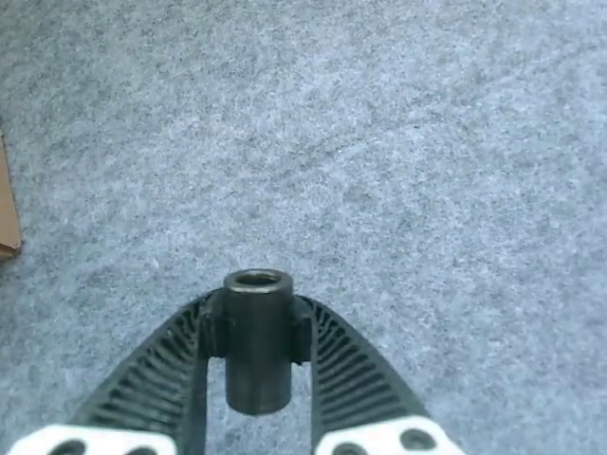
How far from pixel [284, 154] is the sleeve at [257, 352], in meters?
about 0.097 m

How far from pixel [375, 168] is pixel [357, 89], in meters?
about 0.040 m

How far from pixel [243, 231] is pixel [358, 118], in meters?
about 0.070 m

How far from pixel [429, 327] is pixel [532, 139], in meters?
about 0.085 m

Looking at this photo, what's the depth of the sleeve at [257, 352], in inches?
about 4.6 in

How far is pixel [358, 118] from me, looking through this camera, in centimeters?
about 18.7 cm

